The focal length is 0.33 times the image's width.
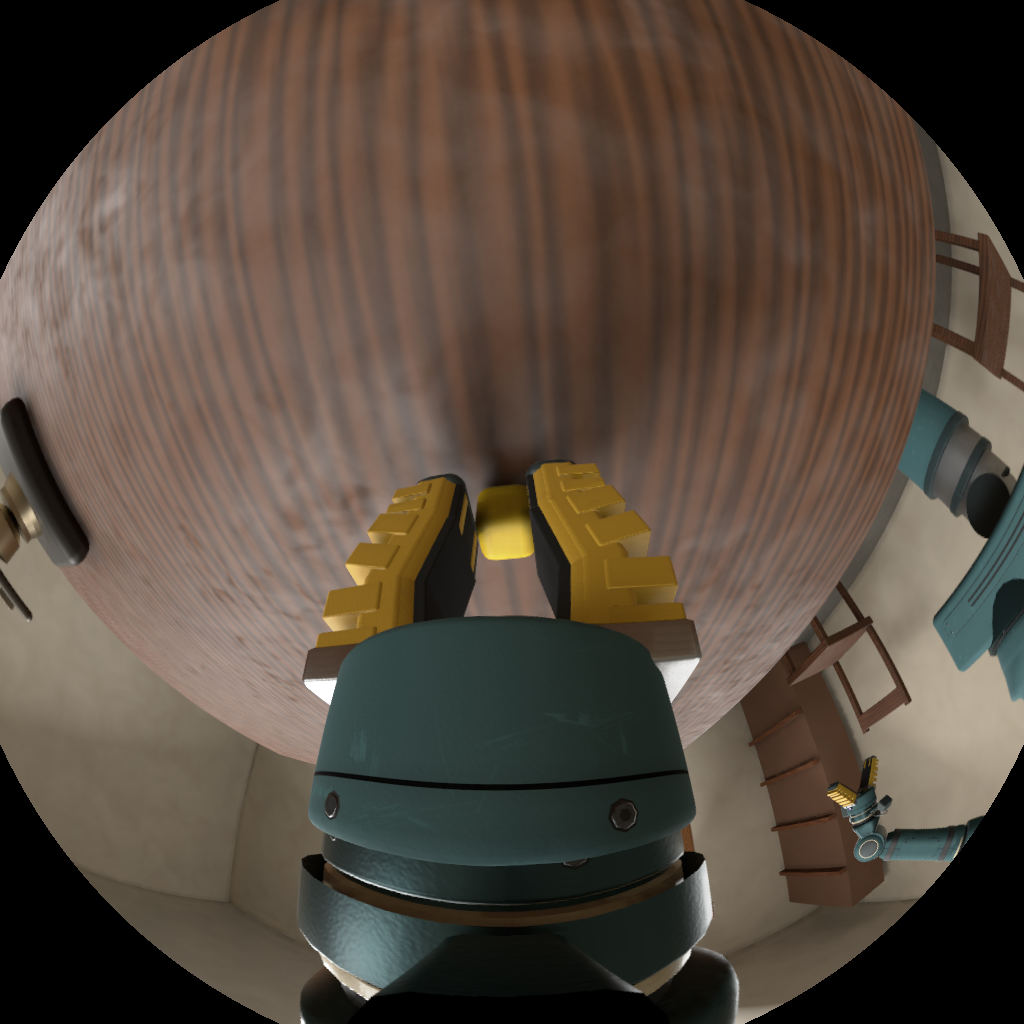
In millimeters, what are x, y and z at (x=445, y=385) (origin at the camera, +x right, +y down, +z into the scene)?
(-25, -48, 122)

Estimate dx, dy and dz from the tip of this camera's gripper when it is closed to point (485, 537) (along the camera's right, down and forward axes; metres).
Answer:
(-0.006, 0.007, 0.016)

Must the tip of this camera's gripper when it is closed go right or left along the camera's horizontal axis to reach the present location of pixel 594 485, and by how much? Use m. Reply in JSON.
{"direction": "right", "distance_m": 0.029}

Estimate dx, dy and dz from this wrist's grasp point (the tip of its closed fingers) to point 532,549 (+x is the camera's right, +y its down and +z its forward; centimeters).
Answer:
(1.3, 1.2, 2.2)

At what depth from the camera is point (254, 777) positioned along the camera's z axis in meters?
2.22

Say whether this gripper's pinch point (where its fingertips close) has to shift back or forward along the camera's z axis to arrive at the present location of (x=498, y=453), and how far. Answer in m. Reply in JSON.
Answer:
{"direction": "forward", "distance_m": 0.022}

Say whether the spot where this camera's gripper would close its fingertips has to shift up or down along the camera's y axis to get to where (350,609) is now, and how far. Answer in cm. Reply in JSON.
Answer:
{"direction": "down", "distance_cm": 1.9}

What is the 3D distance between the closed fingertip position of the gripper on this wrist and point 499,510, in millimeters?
14

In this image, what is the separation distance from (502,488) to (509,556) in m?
0.03

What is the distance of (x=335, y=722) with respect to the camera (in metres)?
0.04

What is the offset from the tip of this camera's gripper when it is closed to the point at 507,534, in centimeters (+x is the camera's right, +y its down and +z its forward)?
(0.2, 0.5, 1.4)

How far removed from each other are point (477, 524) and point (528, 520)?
0.066 feet

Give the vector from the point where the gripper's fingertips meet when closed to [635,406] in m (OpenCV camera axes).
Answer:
(0.054, -0.047, 0.009)

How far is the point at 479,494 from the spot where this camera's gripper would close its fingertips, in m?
0.03

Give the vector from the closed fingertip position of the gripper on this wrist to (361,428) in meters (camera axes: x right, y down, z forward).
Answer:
(-0.059, -0.039, 0.012)

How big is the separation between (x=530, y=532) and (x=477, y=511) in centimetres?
2.3

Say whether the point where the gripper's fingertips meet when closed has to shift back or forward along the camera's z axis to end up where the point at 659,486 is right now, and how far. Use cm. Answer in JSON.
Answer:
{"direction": "forward", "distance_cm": 3.3}

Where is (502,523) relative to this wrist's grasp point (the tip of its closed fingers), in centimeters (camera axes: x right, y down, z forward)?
(0.0, 0.1, 1.2)

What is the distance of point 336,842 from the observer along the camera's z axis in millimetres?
25

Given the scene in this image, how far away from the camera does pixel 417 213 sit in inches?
3.19
